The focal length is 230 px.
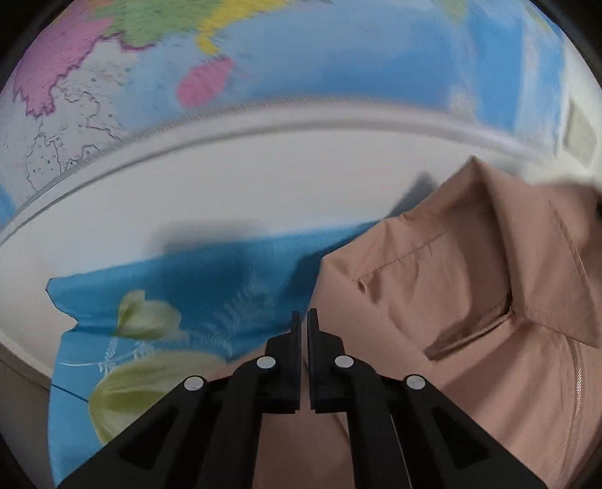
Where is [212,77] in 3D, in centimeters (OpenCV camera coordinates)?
(-5.6, -11.0, 10.3)

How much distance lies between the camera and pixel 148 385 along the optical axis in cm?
13.0

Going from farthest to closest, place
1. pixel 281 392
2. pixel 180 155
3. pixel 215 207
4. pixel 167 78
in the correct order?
pixel 215 207 → pixel 180 155 → pixel 167 78 → pixel 281 392

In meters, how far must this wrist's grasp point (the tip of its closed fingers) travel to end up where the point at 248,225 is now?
0.089

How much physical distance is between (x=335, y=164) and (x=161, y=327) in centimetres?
19.9

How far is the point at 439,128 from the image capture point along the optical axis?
0.136 meters

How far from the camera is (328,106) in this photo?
126 millimetres

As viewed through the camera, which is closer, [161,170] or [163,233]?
[161,170]

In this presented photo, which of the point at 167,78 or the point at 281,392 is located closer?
the point at 281,392

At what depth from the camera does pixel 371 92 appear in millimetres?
118

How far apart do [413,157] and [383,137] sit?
1.28 inches

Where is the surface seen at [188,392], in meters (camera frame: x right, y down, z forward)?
(-0.038, 0.046, 0.060)

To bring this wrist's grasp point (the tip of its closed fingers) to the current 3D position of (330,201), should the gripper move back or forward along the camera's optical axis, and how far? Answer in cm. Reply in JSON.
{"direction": "forward", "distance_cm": 4.7}

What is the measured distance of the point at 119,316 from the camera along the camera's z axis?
6.99 inches

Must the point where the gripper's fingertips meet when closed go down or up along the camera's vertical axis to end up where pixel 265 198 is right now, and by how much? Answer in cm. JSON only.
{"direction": "up", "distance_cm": 7.8}

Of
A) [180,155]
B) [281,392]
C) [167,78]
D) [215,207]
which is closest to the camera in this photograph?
[281,392]

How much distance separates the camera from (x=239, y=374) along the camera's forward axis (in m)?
0.070

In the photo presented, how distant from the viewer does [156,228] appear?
16.7 cm

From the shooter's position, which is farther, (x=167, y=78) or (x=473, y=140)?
(x=473, y=140)

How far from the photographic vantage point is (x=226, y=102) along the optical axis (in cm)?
11.7

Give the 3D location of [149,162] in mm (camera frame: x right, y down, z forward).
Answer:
(-109, -67, 129)

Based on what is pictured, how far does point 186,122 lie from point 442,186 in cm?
20.3

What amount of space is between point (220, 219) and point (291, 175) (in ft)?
0.217

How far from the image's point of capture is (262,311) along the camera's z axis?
19.1 cm

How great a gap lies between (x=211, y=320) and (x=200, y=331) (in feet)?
0.049

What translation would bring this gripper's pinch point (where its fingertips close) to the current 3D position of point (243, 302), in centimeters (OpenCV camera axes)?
(-5.1, 0.8, 6.5)

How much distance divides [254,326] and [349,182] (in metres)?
0.138
